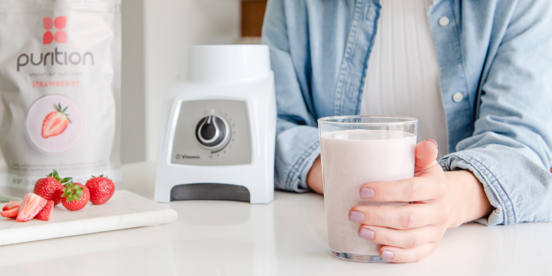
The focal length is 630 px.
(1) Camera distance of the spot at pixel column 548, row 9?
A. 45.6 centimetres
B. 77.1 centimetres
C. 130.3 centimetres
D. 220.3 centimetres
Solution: B
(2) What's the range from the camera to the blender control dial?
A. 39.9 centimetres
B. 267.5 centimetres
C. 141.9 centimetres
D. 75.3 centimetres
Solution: D
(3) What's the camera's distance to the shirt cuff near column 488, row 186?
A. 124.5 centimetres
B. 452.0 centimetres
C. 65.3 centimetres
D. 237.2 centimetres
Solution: C
